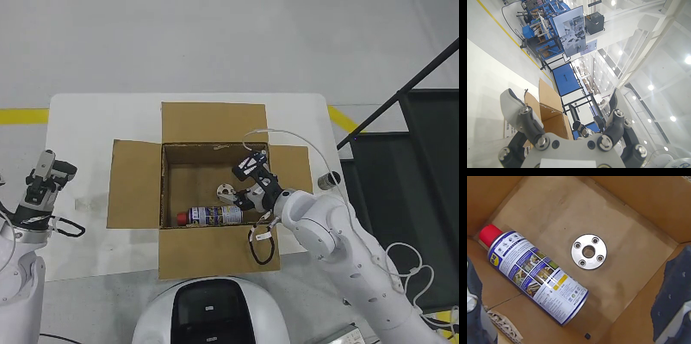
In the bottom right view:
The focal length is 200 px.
> For a two-finger grasp, how wide is the spray can at (539,276)?
5.9 cm
> Can you tell how far the spray can at (539,276) is from the camera?
27.9 cm
> what length is the spray can at (539,276)
19.2 cm
